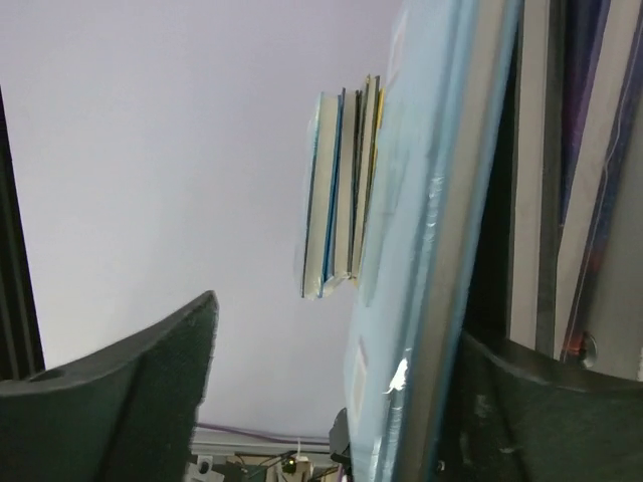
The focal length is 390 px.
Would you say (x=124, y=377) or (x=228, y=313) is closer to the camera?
(x=124, y=377)

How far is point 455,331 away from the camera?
0.321 ft

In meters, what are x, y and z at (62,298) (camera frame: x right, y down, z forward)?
(-0.516, 0.114, 0.781)

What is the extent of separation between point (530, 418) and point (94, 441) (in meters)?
0.074

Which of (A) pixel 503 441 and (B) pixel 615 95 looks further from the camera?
(B) pixel 615 95

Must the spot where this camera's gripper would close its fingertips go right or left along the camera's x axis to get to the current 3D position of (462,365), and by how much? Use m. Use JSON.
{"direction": "right", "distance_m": 0.037}

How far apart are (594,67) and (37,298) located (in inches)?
37.02

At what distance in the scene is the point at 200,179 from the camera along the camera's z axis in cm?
70.4

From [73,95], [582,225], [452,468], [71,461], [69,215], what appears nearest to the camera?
[71,461]

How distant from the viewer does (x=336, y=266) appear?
39.4 centimetres

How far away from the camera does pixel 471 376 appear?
3.55 inches

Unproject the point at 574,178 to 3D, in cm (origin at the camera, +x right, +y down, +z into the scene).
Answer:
(7.9, -2.0, 12.1)

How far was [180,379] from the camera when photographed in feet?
0.345

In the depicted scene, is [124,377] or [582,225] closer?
[124,377]

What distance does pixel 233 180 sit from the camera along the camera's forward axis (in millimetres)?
708

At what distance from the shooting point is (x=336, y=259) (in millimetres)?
396

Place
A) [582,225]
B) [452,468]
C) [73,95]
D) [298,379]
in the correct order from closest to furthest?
[452,468] < [582,225] < [73,95] < [298,379]

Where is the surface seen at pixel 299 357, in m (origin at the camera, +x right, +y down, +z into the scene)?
(-0.043, 0.256, 0.865)

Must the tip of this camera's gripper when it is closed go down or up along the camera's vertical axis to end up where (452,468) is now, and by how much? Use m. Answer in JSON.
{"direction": "down", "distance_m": 0.040}

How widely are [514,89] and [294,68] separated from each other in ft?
1.928

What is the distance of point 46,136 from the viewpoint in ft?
2.172

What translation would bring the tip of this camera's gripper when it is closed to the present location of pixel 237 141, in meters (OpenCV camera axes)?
(-0.141, -0.196, 0.534)

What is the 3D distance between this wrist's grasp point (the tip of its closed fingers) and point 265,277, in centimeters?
64.7

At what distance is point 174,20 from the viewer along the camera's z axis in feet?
1.999

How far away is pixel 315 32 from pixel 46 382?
66.8cm

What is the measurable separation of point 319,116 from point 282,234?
14.59 inches

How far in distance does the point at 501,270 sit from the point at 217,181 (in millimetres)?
644
